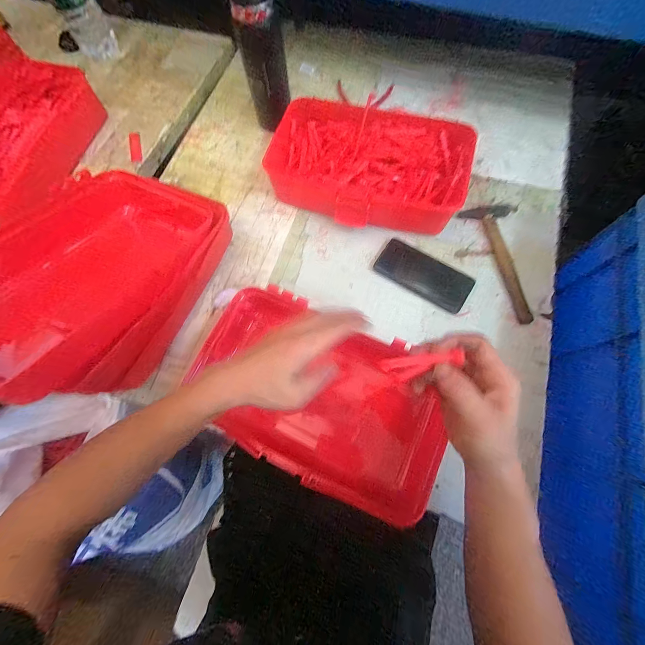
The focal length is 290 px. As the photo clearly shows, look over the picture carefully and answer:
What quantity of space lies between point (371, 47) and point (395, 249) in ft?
1.956

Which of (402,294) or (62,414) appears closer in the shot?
(402,294)

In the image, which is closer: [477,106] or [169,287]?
[169,287]

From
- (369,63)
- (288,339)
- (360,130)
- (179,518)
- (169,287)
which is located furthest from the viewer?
(179,518)

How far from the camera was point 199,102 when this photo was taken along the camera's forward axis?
0.680 m

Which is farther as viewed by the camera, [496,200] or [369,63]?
[369,63]

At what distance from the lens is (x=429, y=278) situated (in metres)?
0.530

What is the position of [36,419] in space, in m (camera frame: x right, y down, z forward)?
(-0.545, 0.186, 0.559)

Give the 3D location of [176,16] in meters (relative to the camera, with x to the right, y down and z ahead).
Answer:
(-0.379, -0.796, 0.764)

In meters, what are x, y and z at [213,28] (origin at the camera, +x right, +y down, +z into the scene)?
(-0.298, -0.806, 0.805)

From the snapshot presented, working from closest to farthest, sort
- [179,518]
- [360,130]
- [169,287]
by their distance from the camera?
[169,287]
[360,130]
[179,518]

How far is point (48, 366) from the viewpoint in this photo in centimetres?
31.1

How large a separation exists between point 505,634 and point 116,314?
518 mm

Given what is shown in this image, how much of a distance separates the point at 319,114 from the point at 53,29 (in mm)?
811

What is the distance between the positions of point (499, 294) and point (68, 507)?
622mm

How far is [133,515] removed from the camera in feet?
2.070

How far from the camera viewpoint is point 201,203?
18.41 inches

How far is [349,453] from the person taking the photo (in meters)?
0.404

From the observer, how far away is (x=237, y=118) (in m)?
0.672

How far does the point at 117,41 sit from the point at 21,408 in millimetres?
901

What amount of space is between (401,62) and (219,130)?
47.4 centimetres

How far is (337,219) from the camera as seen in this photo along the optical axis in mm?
540

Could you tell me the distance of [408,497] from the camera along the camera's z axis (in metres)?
0.363
